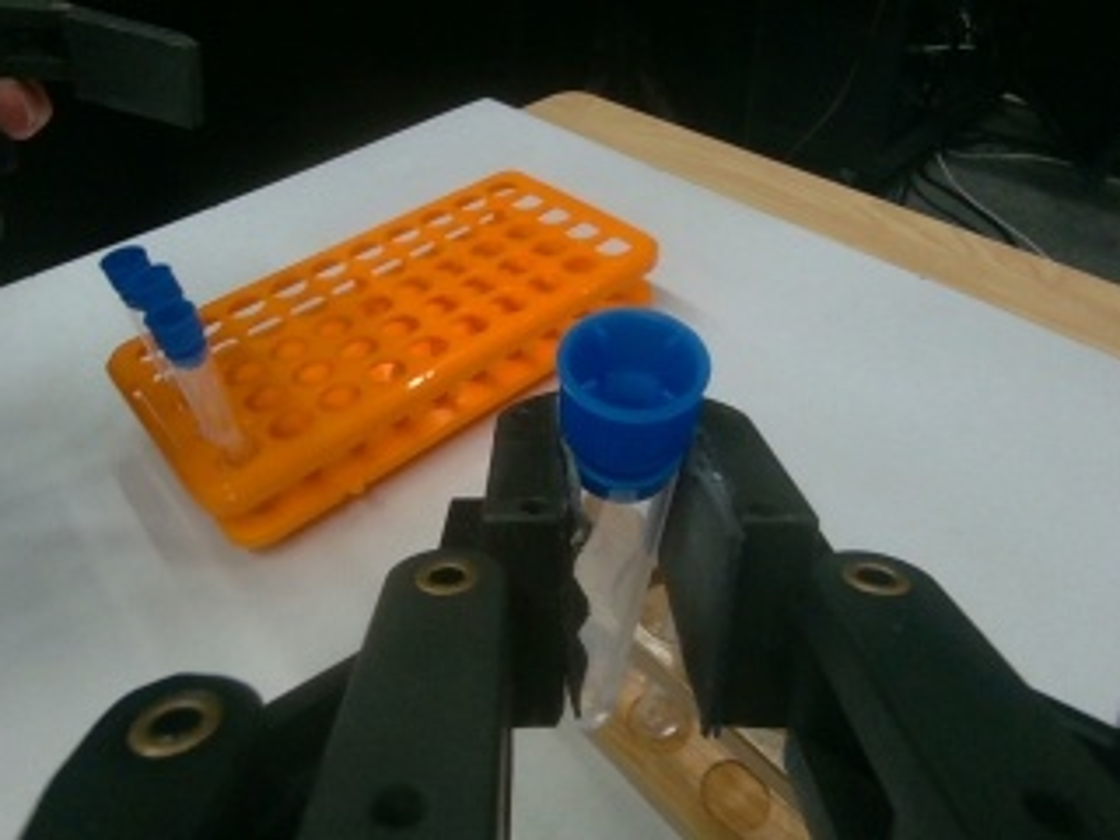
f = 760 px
Would the orange rack at (390, 337) be cut away before the middle if you cropped the photo bit by bit from its right side? Answer in JSON. Answer: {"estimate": "no"}
Suppose the planner flips the frame vertically. Which side, left or right, holds the orange rack at (390, 337)? Answer in JSON. Answer: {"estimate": "left"}
